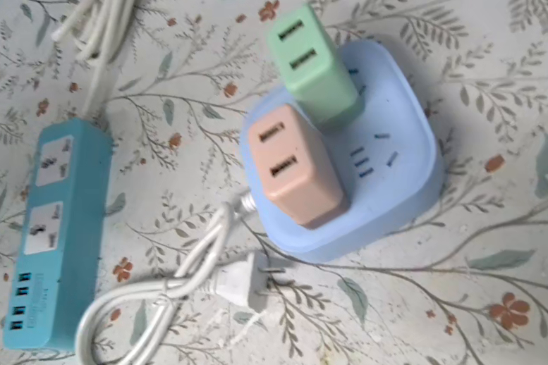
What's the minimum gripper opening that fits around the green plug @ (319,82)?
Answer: Around 2.6 centimetres
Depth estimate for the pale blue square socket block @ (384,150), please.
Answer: Around 23.4 centimetres
